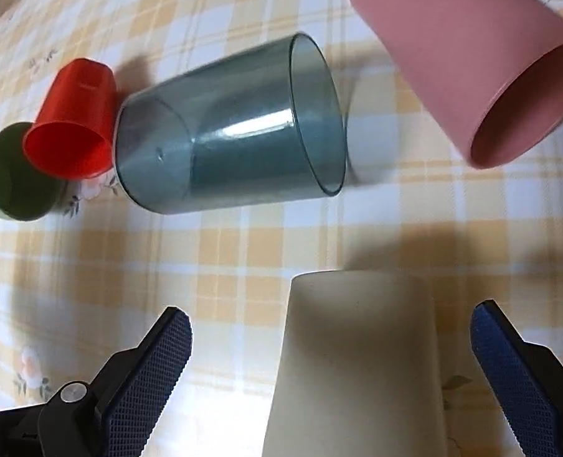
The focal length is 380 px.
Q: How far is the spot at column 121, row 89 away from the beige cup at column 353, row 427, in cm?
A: The distance is about 27.1 centimeters.
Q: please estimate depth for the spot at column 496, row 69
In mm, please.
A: 97 millimeters from the camera.
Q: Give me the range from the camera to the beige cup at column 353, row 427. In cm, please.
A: 9.8 centimeters from the camera.
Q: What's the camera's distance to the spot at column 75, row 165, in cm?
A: About 25.2 centimeters from the camera.
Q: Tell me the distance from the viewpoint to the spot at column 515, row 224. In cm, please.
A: Close to 14.7 centimeters.
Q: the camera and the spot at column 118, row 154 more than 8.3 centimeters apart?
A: Yes
